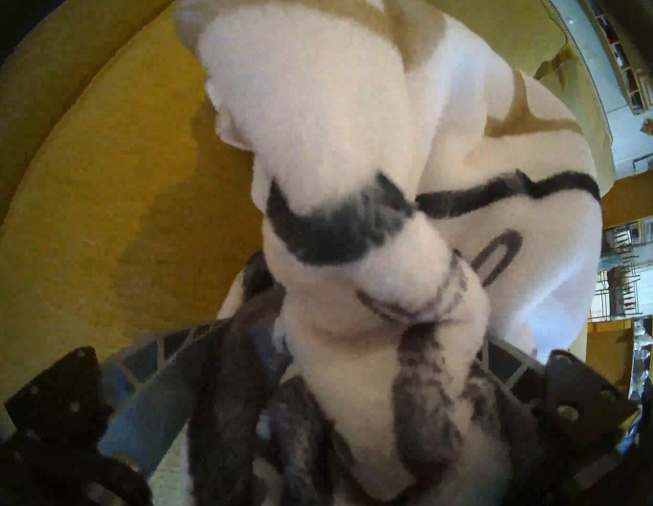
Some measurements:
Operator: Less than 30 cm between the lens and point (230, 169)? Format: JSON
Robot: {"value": true}
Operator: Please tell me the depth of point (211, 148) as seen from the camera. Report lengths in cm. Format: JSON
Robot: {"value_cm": 15.5}
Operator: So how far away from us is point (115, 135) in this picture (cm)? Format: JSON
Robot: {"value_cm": 13.6}
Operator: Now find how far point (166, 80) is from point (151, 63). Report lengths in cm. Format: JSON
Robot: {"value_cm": 2.4}
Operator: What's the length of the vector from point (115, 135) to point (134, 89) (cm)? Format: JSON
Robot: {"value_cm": 3.8}
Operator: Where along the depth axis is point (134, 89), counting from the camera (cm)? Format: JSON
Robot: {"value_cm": 14.4}
